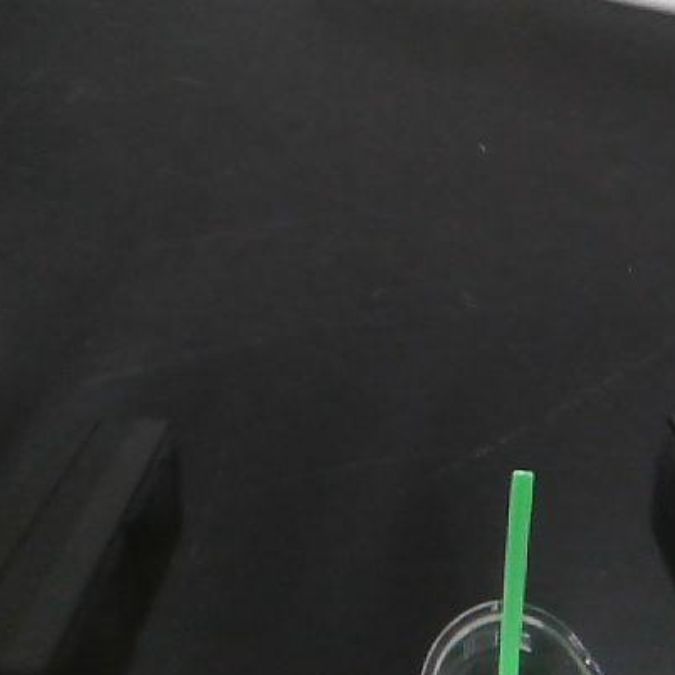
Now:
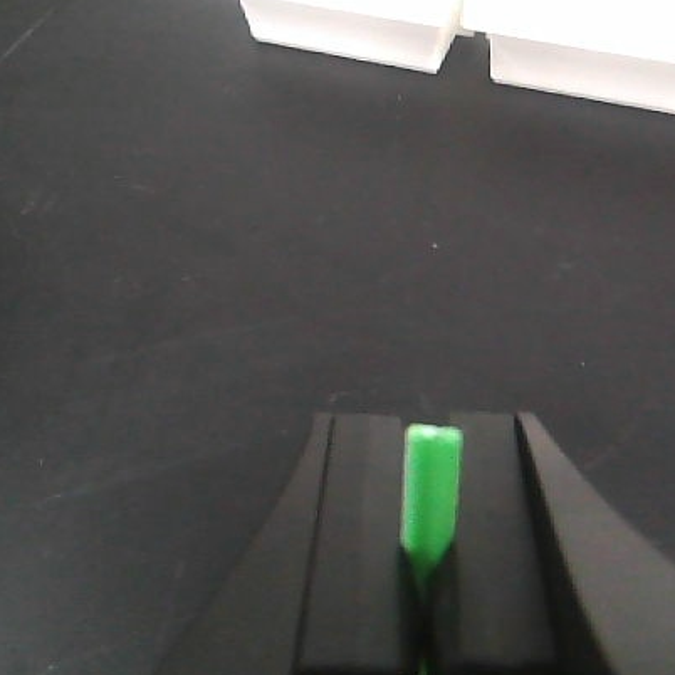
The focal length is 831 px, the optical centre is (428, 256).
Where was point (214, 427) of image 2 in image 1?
[258, 317]
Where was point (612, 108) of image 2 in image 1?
[673, 17]
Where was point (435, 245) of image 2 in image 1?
[484, 150]
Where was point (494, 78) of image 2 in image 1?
out of view
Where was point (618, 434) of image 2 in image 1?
[663, 343]
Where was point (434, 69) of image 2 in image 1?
out of view
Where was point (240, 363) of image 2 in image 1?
[285, 257]
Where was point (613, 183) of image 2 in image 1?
[671, 95]
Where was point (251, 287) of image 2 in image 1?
[296, 184]
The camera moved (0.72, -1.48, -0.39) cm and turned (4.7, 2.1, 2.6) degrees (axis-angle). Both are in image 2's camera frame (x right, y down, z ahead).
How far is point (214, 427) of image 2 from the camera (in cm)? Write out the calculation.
Same point in image 1: (258, 317)
Lens distortion: small
Without the rotation = (258, 317) rotated by (-4.7, -2.1, -2.6) degrees = (229, 395)
Parallax in y = 395 - 427 = -32 px
Pixels from centre = 395 - 256 = 139 px
Depth = (focal length × move down - pixels from centre × move ahead) / parallax = (831 × (-1.48) - 139 × (-0.39)) / (-32) = (-1229.88 - (-54.21)) / (-32) = -1175.67 / (-32) = 36.7 cm
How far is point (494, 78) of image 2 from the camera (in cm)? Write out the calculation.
Same point in image 1: out of view, so can't triangulate
Estimated depth ≈ 51.2 cm
